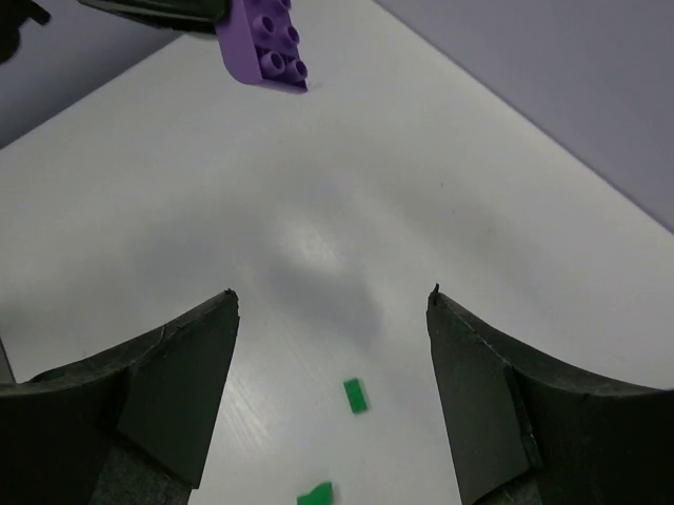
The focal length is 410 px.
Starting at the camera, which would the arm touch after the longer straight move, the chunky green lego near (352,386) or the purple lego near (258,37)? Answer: The chunky green lego
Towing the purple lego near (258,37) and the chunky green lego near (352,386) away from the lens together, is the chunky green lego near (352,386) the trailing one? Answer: No
